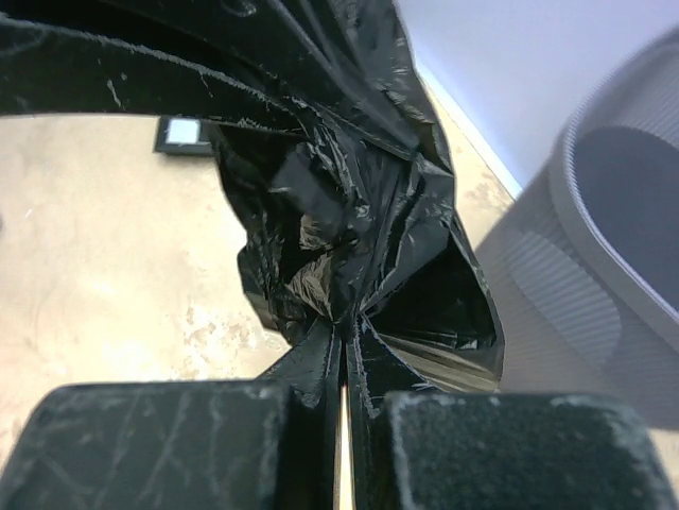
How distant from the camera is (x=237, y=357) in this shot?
0.460 m

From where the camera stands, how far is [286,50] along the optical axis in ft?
0.335

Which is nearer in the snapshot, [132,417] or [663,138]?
[132,417]

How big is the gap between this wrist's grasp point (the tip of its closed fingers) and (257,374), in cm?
33.8

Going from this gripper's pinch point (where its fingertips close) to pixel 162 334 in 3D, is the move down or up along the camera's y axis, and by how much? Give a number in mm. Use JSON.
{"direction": "down", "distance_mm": 63}

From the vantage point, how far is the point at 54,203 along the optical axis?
50.0 cm

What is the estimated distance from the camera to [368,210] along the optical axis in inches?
5.02

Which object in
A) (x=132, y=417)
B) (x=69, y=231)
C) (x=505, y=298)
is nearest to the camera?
(x=132, y=417)

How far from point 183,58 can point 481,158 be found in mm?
557

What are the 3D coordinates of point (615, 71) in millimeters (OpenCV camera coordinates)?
(170, -121, 262)

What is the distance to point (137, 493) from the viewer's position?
0.029 m

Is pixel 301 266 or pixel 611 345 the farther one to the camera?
pixel 611 345

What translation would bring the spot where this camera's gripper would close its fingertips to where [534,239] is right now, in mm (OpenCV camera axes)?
(123, -32, 123)

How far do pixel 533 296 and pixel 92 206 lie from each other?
1.632 feet

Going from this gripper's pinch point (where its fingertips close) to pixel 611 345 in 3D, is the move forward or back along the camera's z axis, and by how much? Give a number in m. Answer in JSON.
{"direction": "forward", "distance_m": 0.112}

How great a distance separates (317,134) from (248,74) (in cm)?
2.7

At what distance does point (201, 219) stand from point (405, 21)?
455 millimetres

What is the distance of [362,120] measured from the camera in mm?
127

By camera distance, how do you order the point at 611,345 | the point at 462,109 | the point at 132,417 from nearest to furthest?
1. the point at 132,417
2. the point at 611,345
3. the point at 462,109

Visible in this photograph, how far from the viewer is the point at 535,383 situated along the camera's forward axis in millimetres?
391

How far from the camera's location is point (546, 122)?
0.517 metres

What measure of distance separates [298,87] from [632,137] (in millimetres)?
384

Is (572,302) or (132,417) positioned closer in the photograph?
(132,417)

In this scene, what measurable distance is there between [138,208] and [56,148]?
0.462 feet

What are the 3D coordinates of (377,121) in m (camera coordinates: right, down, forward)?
(0.009, -0.044, 0.130)

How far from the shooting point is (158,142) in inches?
20.49

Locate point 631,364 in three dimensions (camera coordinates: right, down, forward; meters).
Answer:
(0.179, 0.065, 0.260)
